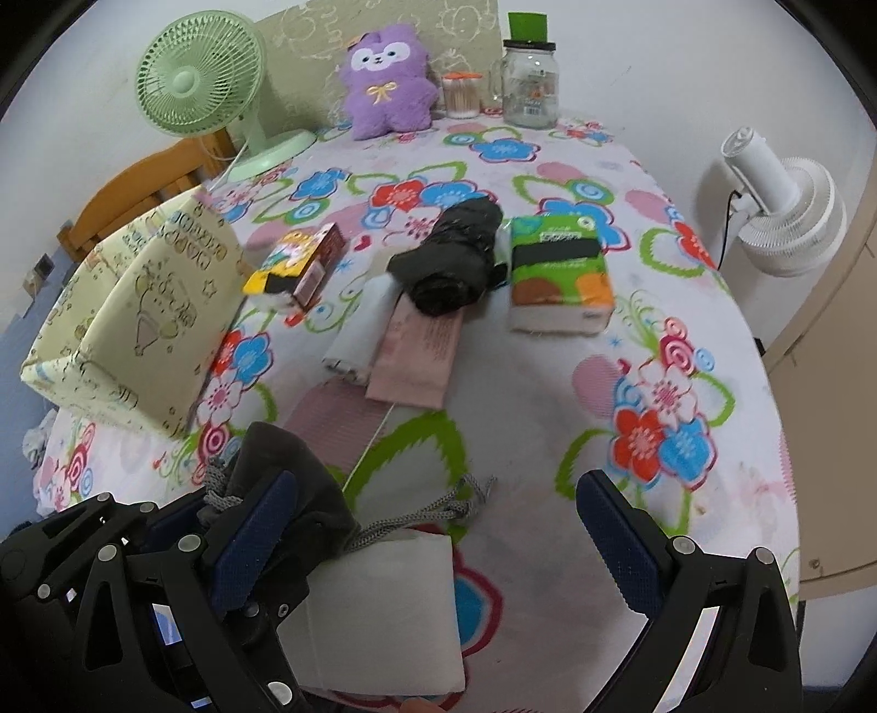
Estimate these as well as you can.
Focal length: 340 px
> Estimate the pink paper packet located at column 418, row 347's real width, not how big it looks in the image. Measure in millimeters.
The span of the pink paper packet located at column 418, row 347 from edge to edge is 40 mm.
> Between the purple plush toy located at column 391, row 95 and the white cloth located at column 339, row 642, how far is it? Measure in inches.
As the crow flies, the white cloth located at column 339, row 642 to the purple plush toy located at column 391, row 95 is 22.8 in.
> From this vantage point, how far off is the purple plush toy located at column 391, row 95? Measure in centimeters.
In camera coordinates, the purple plush toy located at column 391, row 95 has a depth of 35.9 cm.
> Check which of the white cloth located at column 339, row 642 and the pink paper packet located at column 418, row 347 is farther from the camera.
Of the white cloth located at column 339, row 642 and the pink paper packet located at column 418, row 347, the one sitting further away is the pink paper packet.
